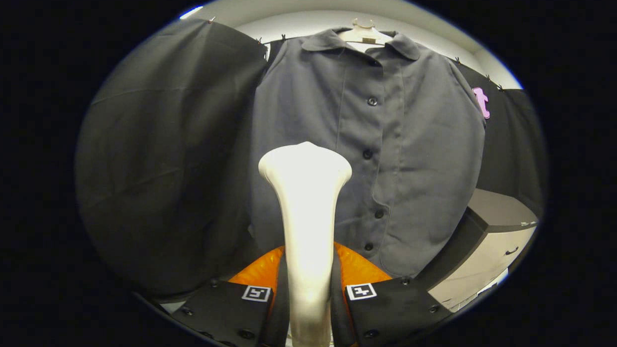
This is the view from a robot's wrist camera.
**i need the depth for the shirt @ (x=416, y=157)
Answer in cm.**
22.5

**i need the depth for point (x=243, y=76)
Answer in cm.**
80.1

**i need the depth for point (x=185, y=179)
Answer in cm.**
56.3

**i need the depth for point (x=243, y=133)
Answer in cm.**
90.6

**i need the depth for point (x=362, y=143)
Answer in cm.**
24.8

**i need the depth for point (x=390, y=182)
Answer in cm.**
24.2

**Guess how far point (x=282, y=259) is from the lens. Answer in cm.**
10.7

